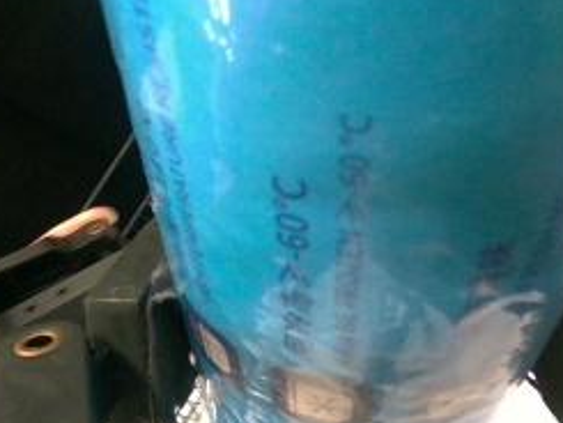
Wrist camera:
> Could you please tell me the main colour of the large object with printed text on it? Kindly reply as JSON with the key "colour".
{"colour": "blue"}
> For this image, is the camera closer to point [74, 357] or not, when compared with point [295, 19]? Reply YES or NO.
NO
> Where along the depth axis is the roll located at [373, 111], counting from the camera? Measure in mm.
Around 44 mm
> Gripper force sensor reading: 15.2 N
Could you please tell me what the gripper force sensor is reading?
The gripper force sensor is reading 15.2 N.
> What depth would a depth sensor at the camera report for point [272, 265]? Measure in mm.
Around 57 mm
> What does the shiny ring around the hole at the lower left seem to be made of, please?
It seems to be made of a brass-coloured metal.
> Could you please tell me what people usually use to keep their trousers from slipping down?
A belt
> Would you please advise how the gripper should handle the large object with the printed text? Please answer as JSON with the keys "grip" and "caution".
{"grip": "hold it gently but securely around its curved sides", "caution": "avoid squeezing too hard or tearing the shiny outer wrapping"}
